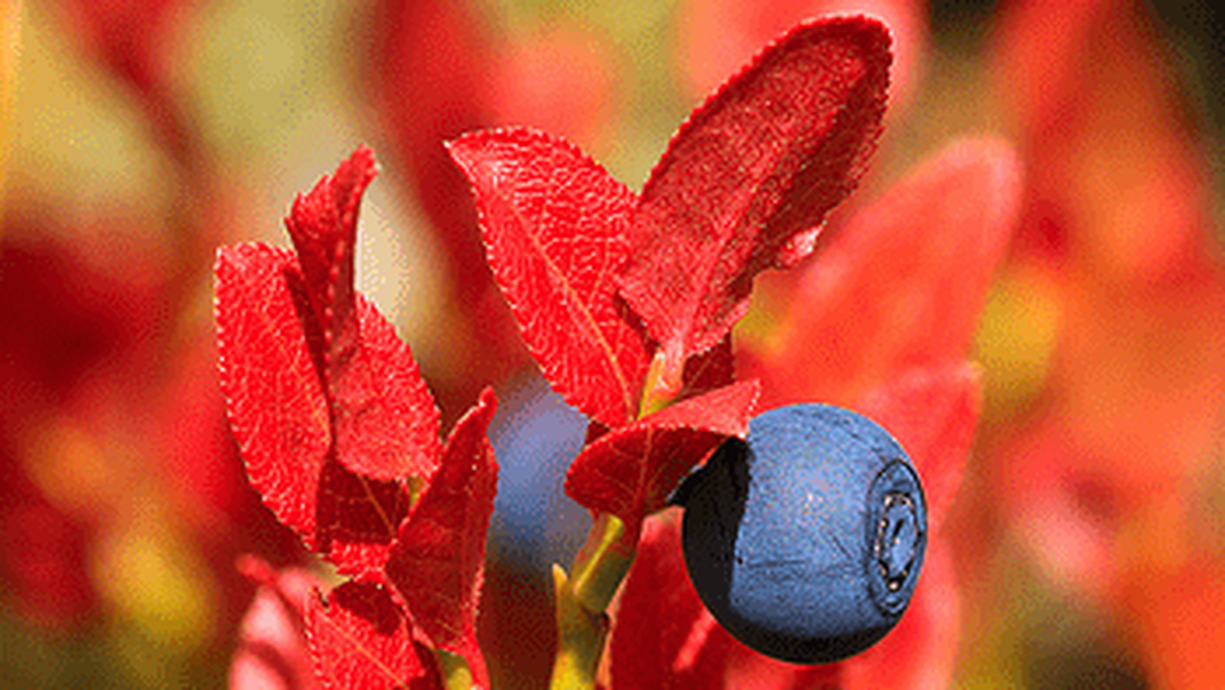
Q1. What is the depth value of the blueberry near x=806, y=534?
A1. The camera is separated from the blueberry near x=806, y=534 by 0.078m.

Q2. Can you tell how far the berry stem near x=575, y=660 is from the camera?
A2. In this image, the depth of the berry stem near x=575, y=660 is roughly 0.084m.

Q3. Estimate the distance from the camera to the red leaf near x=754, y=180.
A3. The distance from the camera to the red leaf near x=754, y=180 is 0.079m.

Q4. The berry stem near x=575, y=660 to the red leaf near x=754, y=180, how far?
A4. Taking depth into account, the berry stem near x=575, y=660 and the red leaf near x=754, y=180 are 0.017m apart.

